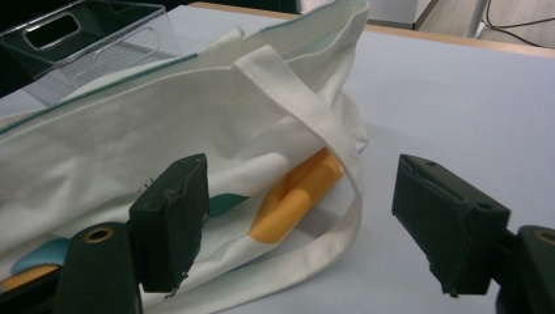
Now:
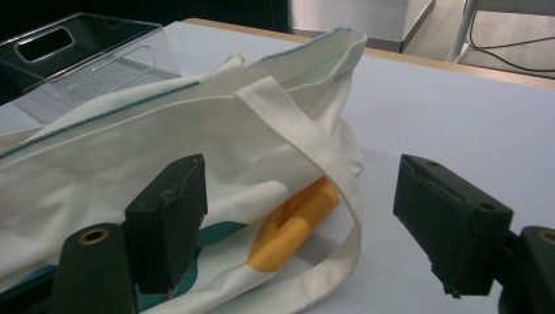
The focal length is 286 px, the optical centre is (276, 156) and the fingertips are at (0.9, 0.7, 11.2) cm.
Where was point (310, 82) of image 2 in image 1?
[310, 52]
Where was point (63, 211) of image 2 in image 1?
[68, 183]
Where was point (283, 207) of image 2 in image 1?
[285, 178]
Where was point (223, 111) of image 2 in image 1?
[221, 84]
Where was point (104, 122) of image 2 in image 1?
[103, 95]
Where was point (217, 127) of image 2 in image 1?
[216, 99]
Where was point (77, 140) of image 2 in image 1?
[78, 113]
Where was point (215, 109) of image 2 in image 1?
[213, 81]
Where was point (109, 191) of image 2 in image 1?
[111, 164]
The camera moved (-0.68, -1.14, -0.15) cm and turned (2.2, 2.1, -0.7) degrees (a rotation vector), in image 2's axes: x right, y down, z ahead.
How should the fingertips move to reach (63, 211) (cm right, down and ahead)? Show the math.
Same point in image 1: (68, 183)
Lens distortion: small
With the camera's turn undone = (68, 183) rotated by (-2.2, -2.1, 0.7) degrees = (50, 192)
Parallax in y = 192 - 211 = -19 px
Pixels from centre = 192 - 156 = 36 px
Depth = (focal length * move down - pixels from centre * move ahead) / parallax = (286 * (-1.14) - 36 * (-0.15)) / (-19) = (-326.04 - (-5.4)) / (-19) = -320.64 / (-19) = 16.9 cm
Right of the camera ≈ -12.8 cm
Down from the camera ≈ 3.3 cm
Offset = (right, down, depth) - fingertips = (-12.8, 3.3, 16.9) - (0.9, 0.7, 11.2) = (-13.7, 2.6, 5.7) cm
Between the fingers? no
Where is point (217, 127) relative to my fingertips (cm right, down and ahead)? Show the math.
Same point in image 1: (216, 99)
Lens distortion: small
With the camera's turn undone = (216, 99) rotated by (-2.2, -2.1, 0.7) degrees = (206, 109)
Parallax in y = 109 - 127 = -18 px
Pixels from centre = 109 - 156 = -47 px
Depth = (focal length * move down - pixels from centre * move ahead) / parallax = (286 * (-1.14) - (-47) * (-0.15)) / (-18) = (-326.04 - 7.05) / (-18) = -333.09 / (-18) = 18.5 cm
Right of the camera = (x - centre x) * depth / focal length = (217 - 276) * 18.5 / 286 = -3.8 cm
Down from the camera = (y - centre y) * depth / focal length = (127 - 156) * 18.5 / 286 = -1.9 cm
Offset = (right, down, depth) - fingertips = (-3.8, -1.9, 18.5) - (0.9, 0.7, 11.2) = (-4.7, -2.6, 7.3) cm
Between the fingers? no
